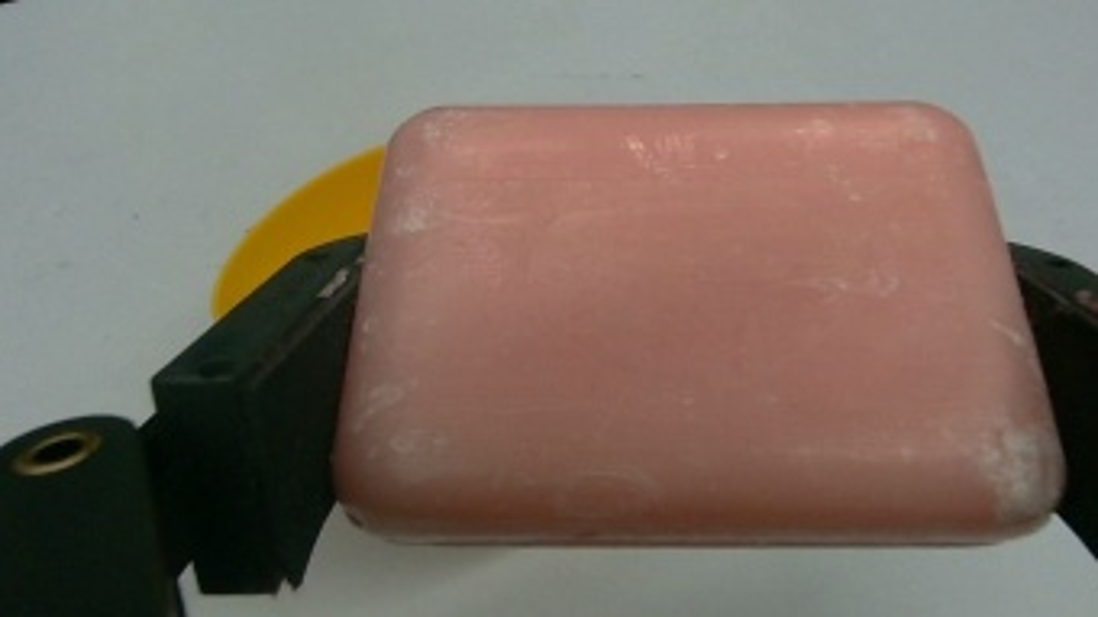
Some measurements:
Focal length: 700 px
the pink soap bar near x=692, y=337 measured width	5 cm.
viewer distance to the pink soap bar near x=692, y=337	7 cm.
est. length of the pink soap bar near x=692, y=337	7 cm.
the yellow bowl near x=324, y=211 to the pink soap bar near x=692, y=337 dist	15 cm.
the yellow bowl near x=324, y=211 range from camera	19 cm.
